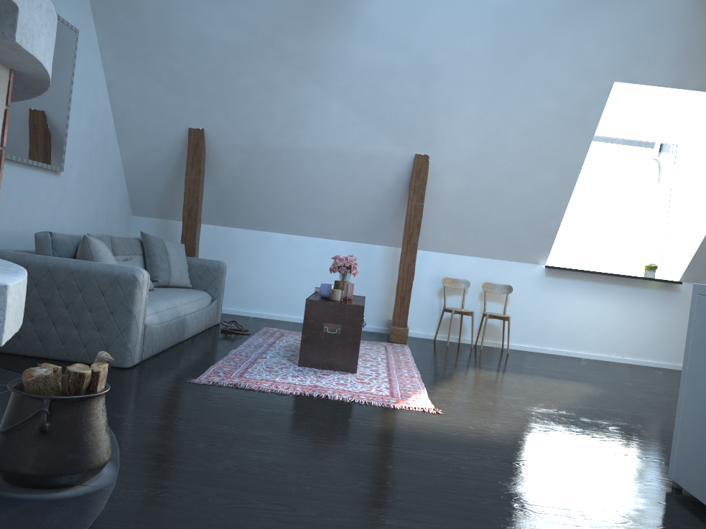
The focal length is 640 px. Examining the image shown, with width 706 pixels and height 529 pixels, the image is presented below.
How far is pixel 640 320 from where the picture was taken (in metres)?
6.92

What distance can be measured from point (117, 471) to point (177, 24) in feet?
14.3

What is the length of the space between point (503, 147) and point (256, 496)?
4608 mm

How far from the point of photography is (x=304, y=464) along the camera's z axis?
259 centimetres

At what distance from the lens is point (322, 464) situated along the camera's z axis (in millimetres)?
2608

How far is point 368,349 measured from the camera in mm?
5733

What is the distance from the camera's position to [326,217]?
6.79 m

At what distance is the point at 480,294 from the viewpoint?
6.96 m

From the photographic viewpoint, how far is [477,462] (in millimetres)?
2882

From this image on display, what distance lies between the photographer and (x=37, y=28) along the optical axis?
1.99 m

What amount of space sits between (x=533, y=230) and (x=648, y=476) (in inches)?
154

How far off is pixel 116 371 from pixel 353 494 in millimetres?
2009

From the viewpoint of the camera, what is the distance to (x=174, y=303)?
4.88m

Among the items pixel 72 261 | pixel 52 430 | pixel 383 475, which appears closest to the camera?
pixel 52 430

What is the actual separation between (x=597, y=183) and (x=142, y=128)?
769 inches

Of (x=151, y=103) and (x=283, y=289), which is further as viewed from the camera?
(x=283, y=289)

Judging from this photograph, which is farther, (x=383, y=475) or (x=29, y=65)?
(x=383, y=475)

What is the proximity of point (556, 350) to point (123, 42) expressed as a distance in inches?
210

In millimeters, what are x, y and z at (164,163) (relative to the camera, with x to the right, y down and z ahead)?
(-1939, -1040, 6526)

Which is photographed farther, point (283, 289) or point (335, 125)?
point (283, 289)

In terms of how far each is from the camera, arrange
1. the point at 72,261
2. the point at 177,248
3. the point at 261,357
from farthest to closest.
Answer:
the point at 177,248, the point at 261,357, the point at 72,261

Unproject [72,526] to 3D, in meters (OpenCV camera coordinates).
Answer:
(-0.81, 0.76, 1.85)

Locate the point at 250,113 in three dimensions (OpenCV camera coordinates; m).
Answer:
(-0.98, -1.44, 6.04)
